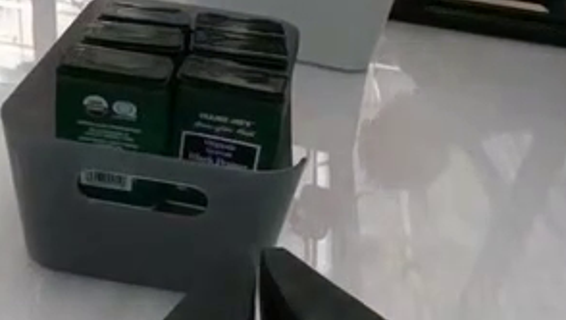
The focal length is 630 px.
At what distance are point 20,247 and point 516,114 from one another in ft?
1.448

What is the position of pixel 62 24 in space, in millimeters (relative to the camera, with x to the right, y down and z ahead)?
(-212, -131, 577)

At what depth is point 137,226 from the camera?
11.57 inches

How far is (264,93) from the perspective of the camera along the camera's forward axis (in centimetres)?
33.2

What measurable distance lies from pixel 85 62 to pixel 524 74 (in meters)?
0.494

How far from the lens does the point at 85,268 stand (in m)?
0.310

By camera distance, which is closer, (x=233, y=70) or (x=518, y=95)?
(x=233, y=70)

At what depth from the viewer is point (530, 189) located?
18.53 inches

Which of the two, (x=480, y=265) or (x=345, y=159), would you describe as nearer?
(x=480, y=265)

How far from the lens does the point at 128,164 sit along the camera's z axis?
0.275 metres

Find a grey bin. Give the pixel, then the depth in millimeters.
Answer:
(158, 205), 287 millimeters

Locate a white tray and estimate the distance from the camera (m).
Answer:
[349, 12], 0.567 m

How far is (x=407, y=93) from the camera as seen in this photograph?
0.577 meters

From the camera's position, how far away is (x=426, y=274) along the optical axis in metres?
0.366

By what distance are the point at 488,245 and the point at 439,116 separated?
0.172 m

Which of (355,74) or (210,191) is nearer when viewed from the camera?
(210,191)

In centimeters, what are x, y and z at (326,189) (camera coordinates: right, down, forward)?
(2.7, 2.0, 42.0)

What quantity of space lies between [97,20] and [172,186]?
15.3 centimetres

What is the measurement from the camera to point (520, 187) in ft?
1.545
